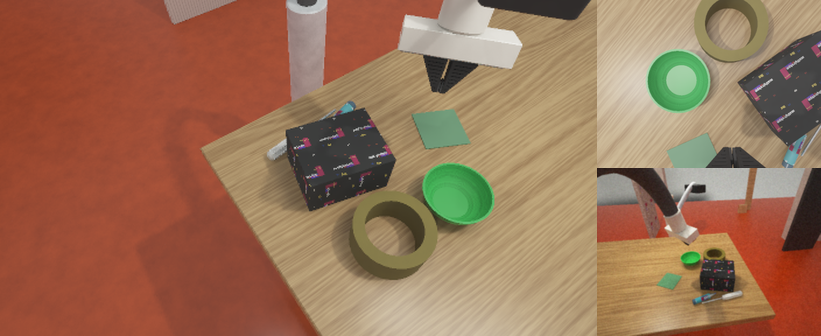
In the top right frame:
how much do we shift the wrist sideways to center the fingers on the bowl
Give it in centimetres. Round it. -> 8 cm left
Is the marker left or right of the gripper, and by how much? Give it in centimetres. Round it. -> 12 cm right
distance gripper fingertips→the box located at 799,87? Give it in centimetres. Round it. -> 14 cm
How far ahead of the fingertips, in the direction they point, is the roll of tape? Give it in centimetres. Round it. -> 18 cm
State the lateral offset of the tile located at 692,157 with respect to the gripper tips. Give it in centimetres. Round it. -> 5 cm left
